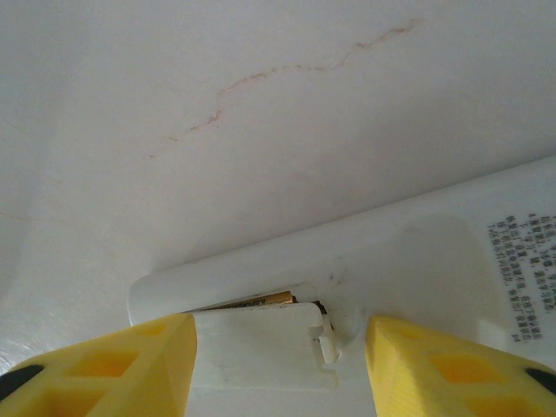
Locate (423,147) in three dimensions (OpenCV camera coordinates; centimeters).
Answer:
(4.3, -1.8, 9.8)

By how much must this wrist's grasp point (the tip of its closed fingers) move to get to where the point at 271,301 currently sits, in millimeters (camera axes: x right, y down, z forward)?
(-3, -6, 9)

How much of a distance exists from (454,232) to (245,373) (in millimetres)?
73

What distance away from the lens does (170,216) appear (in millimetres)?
132

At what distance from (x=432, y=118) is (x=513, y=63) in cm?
2.3

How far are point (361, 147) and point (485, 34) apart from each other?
0.138 feet

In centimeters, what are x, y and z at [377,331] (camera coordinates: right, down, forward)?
(2.5, 3.0, 8.4)

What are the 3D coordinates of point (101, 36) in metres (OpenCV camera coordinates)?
(-0.065, -0.064, 0.126)

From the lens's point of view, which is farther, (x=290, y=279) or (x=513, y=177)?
(x=290, y=279)

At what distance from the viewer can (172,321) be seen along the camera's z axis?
84mm

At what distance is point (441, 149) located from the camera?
0.097m

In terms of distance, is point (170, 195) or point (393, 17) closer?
point (393, 17)

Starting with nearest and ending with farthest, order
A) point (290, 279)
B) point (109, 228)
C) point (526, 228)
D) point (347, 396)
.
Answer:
point (526, 228), point (290, 279), point (347, 396), point (109, 228)

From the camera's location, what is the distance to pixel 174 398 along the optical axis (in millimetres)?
77

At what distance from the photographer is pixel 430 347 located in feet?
0.234

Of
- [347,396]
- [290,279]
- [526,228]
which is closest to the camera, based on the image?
[526,228]

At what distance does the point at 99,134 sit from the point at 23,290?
0.099 m

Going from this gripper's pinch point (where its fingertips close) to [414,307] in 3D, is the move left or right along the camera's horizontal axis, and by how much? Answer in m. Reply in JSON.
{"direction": "right", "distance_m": 0.036}

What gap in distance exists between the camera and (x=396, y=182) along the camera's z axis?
0.103 m

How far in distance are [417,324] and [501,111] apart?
61 millimetres

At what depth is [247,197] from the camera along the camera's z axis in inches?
4.72

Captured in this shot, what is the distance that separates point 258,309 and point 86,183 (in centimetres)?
9.5

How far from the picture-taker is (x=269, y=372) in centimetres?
10.1

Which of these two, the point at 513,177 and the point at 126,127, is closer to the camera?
the point at 513,177

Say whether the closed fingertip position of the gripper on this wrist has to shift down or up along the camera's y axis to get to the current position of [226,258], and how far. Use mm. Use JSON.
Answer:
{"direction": "up", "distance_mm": 17}

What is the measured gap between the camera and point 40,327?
6.83 inches

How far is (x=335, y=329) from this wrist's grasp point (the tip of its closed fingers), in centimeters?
1.6
